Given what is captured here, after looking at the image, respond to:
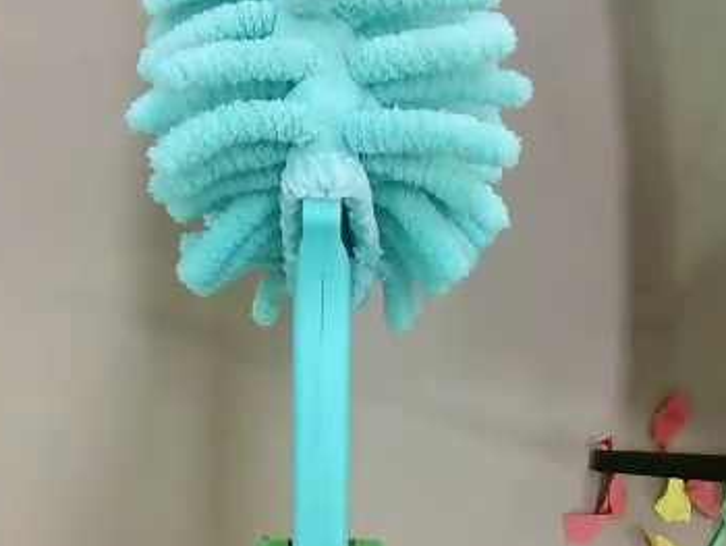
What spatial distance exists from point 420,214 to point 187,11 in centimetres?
5.6

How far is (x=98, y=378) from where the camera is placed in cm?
32.2

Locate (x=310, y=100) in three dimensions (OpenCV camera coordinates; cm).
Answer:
(-0.8, -2.8, 12.0)

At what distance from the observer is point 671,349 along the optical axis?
1.183ft

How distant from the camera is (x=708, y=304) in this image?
1.212 feet

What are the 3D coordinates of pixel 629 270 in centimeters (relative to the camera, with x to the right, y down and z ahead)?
(13.4, -0.4, 36.6)

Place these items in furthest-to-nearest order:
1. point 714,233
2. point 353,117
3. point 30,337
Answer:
point 714,233, point 30,337, point 353,117

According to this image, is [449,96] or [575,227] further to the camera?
[575,227]

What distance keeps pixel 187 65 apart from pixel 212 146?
15 mm

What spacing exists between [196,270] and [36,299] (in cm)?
22.9

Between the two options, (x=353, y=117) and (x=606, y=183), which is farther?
(x=606, y=183)

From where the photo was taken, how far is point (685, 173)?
383mm

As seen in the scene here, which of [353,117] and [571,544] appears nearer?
[353,117]

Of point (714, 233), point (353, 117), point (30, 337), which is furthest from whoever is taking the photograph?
point (714, 233)

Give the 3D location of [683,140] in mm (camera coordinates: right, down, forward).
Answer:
(176, -75, 387)

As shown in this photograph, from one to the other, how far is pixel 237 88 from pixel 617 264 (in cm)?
28.4

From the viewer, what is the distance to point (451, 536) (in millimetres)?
327

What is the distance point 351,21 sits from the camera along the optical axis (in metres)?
0.126

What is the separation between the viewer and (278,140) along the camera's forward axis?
0.392 feet

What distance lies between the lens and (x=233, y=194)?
127mm

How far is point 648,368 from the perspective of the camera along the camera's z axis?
1.171ft

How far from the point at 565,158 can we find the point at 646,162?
47mm

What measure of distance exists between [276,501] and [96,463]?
0.083 metres
